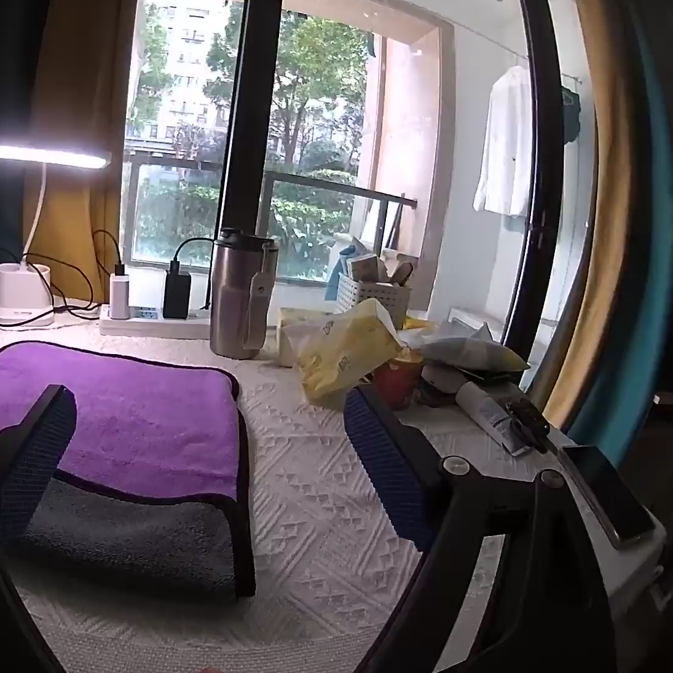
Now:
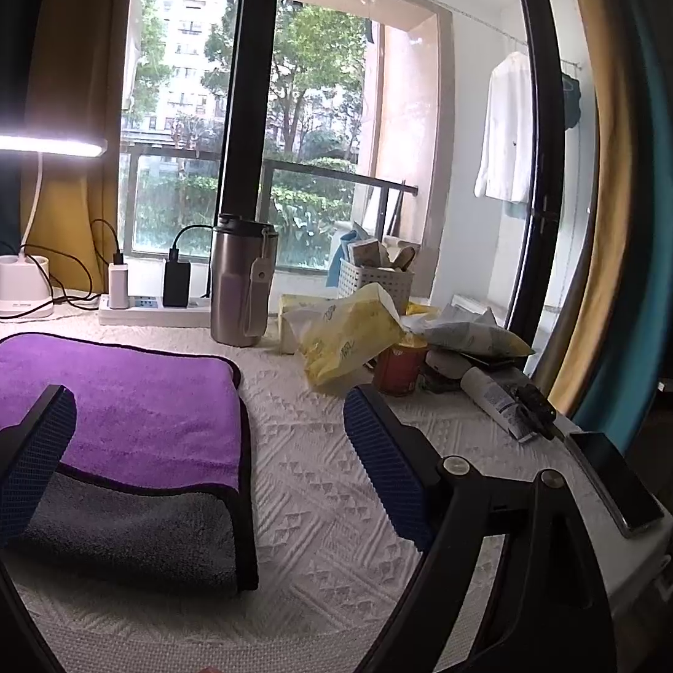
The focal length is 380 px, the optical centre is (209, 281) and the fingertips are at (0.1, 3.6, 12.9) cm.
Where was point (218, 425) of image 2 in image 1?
[217, 436]
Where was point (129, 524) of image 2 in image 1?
[130, 532]
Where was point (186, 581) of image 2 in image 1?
[185, 586]
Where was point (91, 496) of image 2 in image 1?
[94, 504]
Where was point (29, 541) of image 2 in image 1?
[32, 546]
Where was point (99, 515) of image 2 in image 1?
[101, 523]
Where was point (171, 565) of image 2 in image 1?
[171, 571]
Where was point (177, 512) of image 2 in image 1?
[178, 521]
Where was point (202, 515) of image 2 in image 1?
[201, 523]
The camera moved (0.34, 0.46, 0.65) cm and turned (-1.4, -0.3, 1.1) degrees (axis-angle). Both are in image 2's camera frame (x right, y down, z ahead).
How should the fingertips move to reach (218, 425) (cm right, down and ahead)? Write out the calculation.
Same point in image 1: (217, 436)
Lens distortion: small
Corrected for the turn = (217, 436) rotated by (1.4, 0.3, -1.1) degrees = (222, 425)
Disparity in x = 222 - 218 = 4 px, too small to triangulate
Depth by eye: about 30.8 cm
Right of the camera: about 0.8 cm
Down from the camera: about 12.3 cm
Offset = (right, down, depth) - fingertips = (0.8, 12.3, 30.8) - (0.1, 3.6, 12.9) = (0.7, 8.7, 17.9) cm
If I closed now, would that point be between the fingertips? no
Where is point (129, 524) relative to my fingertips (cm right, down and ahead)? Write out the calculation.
Same point in image 1: (130, 532)
Lens distortion: too large to triangulate
Depth by eye: about 17.9 cm
Right of the camera: about -4.5 cm
Down from the camera: about 13.7 cm
Offset = (right, down, depth) - fingertips = (-4.5, 13.7, 17.9) - (0.1, 3.6, 12.9) = (-4.6, 10.1, 5.0) cm
If I closed now, would that point be between the fingertips? no
